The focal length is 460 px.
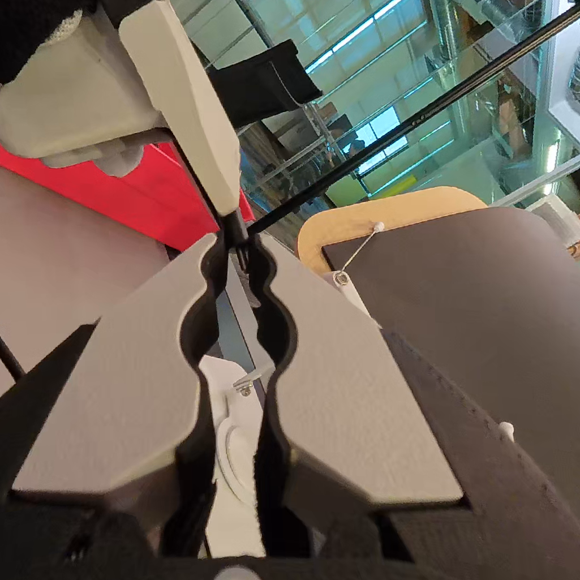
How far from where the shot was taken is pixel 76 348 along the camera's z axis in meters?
0.083

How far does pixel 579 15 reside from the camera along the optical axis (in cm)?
167.5

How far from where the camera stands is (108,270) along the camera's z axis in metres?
0.407

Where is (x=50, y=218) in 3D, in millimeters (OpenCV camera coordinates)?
(-211, -62, 370)

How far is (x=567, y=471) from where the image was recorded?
1.256 ft

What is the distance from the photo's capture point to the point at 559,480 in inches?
14.78

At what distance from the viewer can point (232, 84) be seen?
1.208 m

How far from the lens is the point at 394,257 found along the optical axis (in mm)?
424

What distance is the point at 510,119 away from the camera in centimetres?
514.7

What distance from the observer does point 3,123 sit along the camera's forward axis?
117 millimetres

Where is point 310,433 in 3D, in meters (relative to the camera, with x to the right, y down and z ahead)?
(0.002, 0.023, 0.074)

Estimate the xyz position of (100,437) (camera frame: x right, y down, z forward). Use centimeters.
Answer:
(-3.0, 2.3, 6.8)
